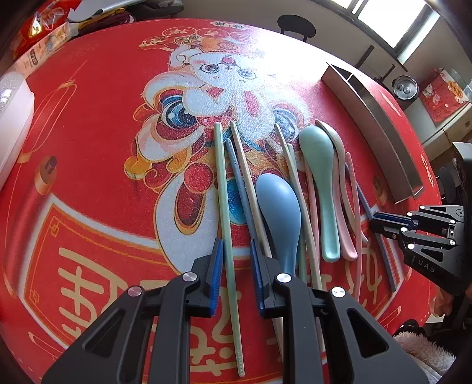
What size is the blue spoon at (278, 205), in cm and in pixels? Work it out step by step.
Physical size ≈ 7.4 cm
Opposite edges: (268, 173), (296, 258)
Size in pixels = √((296 - 268)² + (258 - 173)²) = 89 px
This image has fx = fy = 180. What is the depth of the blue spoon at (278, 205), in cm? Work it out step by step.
Distance from the camera = focal length × physical size / size in pixels = 180 × 7.4 / 89 = 15.0 cm
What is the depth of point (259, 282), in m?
0.08
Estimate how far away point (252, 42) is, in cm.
27.7
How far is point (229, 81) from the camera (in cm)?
20.3
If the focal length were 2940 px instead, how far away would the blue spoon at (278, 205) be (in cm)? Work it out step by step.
Distance from the camera = focal length × physical size / size in pixels = 2940 × 7.4 / 89 = 244.4 cm
